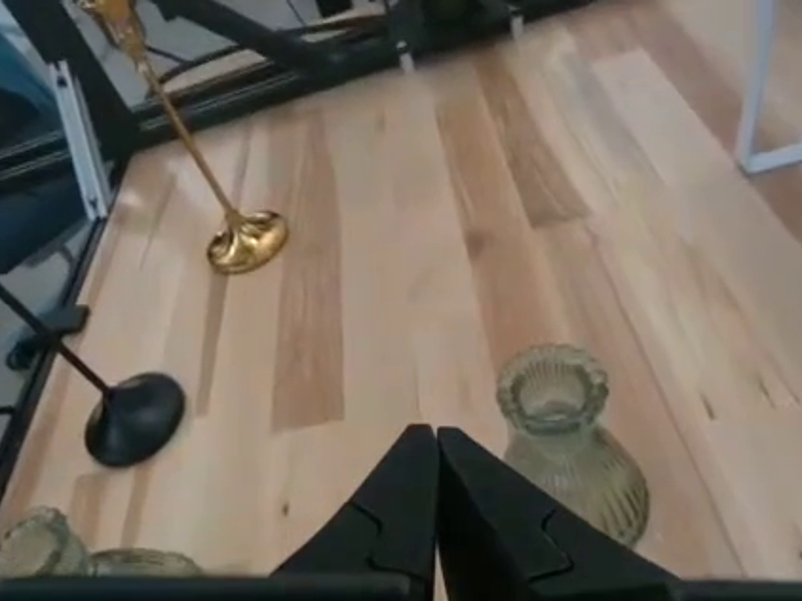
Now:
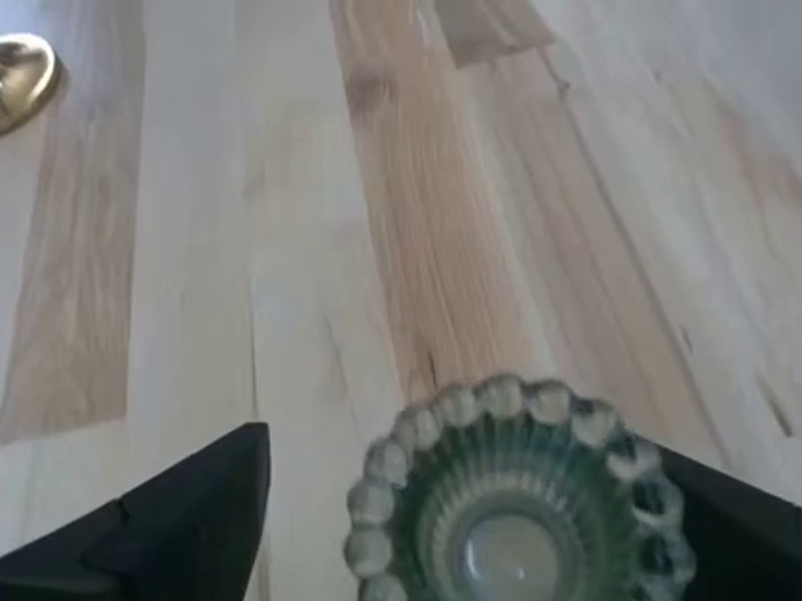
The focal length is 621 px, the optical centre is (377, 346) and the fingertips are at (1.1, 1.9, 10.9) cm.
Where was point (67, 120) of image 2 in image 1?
[294, 260]
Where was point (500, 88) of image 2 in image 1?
[558, 240]
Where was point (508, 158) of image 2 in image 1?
[562, 279]
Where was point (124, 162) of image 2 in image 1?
[332, 283]
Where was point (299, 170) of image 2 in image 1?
[438, 286]
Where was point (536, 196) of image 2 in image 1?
[578, 300]
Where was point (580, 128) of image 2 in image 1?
[604, 261]
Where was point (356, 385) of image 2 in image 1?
[477, 402]
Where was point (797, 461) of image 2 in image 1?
[716, 432]
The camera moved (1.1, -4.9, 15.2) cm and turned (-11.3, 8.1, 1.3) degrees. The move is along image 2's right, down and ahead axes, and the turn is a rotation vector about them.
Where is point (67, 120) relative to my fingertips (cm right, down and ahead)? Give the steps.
Same point in image 1: (294, 260)
Lens distortion: small
Corrected for the turn = (294, 260) rotated by (11.3, -8.1, -1.3) degrees = (192, 128)
Disparity in x = 192 − 67 = 125 px
Pixels from centre = 192 − 377 = -185 px
Depth = (focal length × move right − pixels from centre × move ahead) ÷ disparity = (621 × 1.1 − (-185) × 15.2) ÷ 125 = (683.1 − (-2812)) ÷ 125 = 3495.1 ÷ 125 = 28.0 cm
Right of the camera ≈ -14.2 cm
Down from the camera ≈ -10.2 cm
From the fingertips = (right, down, depth) − fingertips = (-14.2, -10.2, 28.0) − (1.1, 1.9, 10.9) = (-15.3, -12.1, 17.1) cm
Between the fingers? no
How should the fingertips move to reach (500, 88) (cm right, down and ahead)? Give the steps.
Same point in image 1: (558, 240)
Lens distortion: small
Corrected for the turn = (558, 240) rotated by (11.3, -8.1, -1.3) degrees = (469, 110)
Disparity in x = 469 − 500 = -31 px
Pixels from centre = 469 − 377 = 92 px
Depth = (focal length × move right − pixels from centre × move ahead) ÷ disparity = (621 × 1.1 − 92 × 15.2) ÷ (-31) = (683.1 − 1398.4) ÷ (-31) = -715.3 ÷ (-31) = 23.1 cm
Right of the camera = (x − centre x) × depth ÷ focal length = (500 − 377) × 23.1 ÷ 621 = 4.6 cm
Down from the camera = (y − centre y) × depth ÷ focal length = (88 − 346) × 23.1 ÷ 621 = -9.6 cm
From the fingertips = (right, down, depth) − fingertips = (4.6, -9.6, 23.1) − (1.1, 1.9, 10.9) = (3.5, -11.5, 12.2) cm
Between the fingers? no
